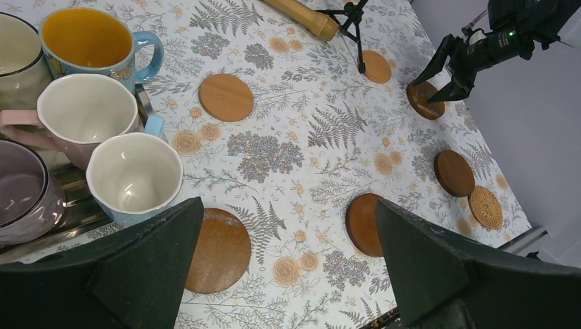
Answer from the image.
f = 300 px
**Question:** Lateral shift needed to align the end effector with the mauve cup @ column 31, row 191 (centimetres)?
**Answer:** left: 29.9

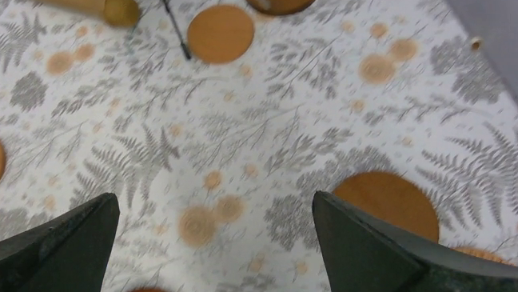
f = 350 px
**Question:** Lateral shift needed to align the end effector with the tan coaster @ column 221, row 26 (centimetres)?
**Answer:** right: 0.7

